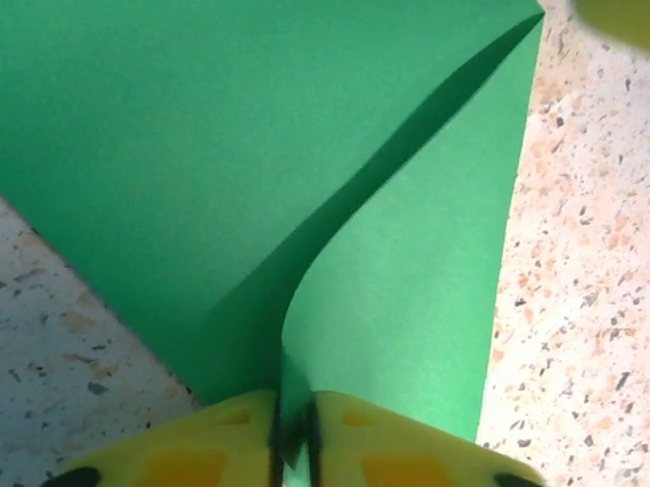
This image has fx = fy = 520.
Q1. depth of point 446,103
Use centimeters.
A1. It's roughly 10.0 centimeters from the lens.

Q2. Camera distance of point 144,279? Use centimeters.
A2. Depth: 8.2 centimeters.

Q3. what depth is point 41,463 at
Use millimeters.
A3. Somewhere near 81 millimeters.

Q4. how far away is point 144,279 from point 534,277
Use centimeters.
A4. Just about 8.5 centimeters.

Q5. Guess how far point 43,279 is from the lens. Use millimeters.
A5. Somewhere near 76 millimeters.

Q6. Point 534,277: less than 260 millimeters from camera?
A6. yes

